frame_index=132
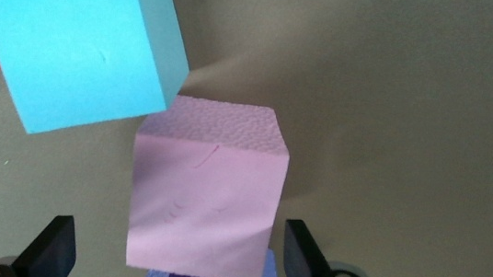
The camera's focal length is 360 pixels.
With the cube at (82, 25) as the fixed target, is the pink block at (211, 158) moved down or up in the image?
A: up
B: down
A
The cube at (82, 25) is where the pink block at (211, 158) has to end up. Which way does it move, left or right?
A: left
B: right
A
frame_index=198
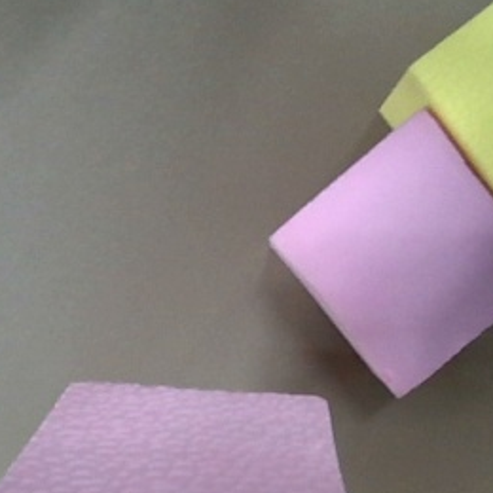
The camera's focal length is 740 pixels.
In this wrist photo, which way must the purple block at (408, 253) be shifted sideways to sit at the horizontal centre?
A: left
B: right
A
